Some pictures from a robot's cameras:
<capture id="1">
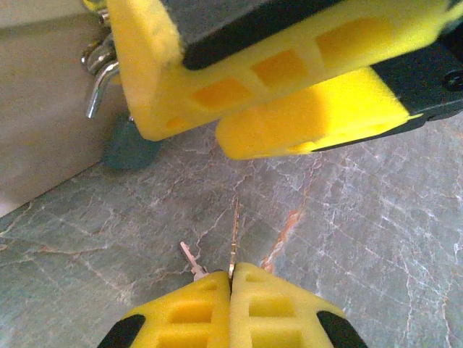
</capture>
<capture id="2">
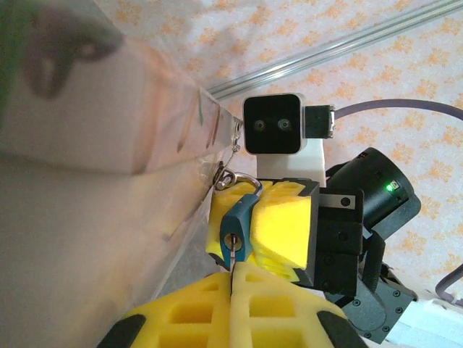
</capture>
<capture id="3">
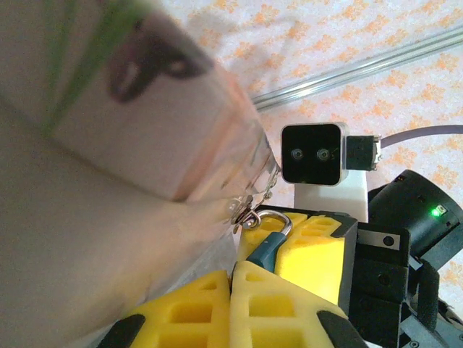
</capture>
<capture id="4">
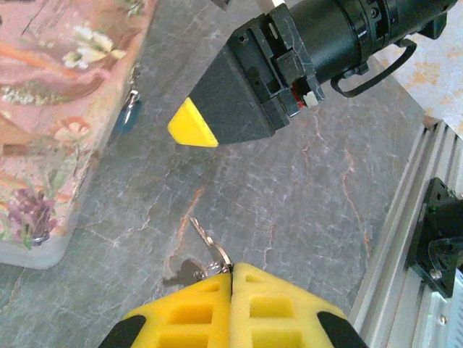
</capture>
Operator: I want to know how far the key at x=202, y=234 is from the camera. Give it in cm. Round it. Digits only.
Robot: 24
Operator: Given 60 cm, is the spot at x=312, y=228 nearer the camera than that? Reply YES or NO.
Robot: YES
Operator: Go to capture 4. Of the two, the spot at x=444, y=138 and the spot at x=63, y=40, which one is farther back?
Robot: spot at x=444, y=138
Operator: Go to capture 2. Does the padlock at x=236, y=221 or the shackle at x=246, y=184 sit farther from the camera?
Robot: shackle
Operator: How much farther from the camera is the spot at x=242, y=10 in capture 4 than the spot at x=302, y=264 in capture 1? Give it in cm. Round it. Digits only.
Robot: 30
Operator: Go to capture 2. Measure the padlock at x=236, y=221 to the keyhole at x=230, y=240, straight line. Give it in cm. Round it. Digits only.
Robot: 1
